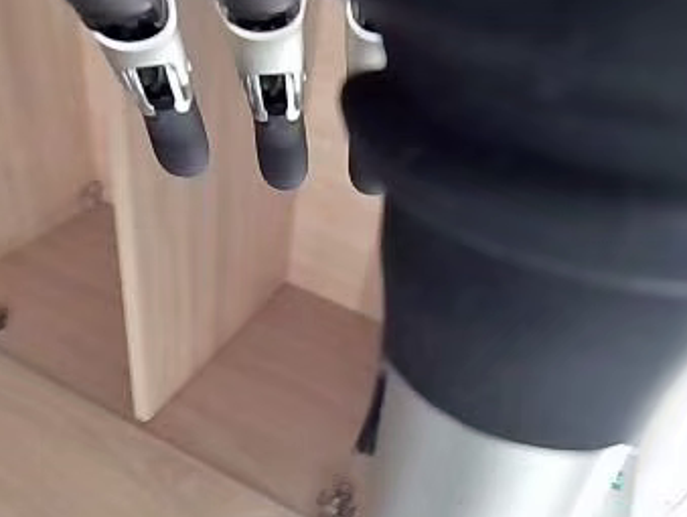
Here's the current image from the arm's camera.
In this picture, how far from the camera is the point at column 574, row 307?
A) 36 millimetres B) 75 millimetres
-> B) 75 millimetres
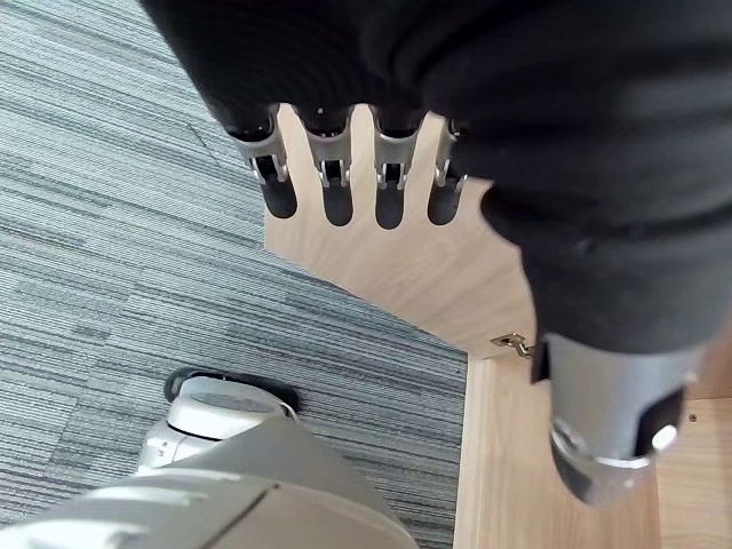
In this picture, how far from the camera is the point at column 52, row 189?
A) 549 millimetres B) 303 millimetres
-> A) 549 millimetres
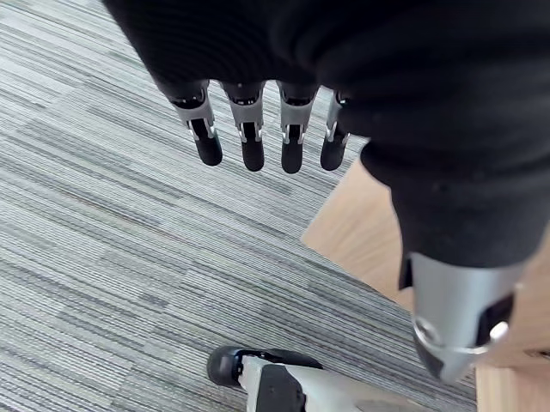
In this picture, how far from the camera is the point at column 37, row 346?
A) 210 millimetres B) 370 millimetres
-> B) 370 millimetres
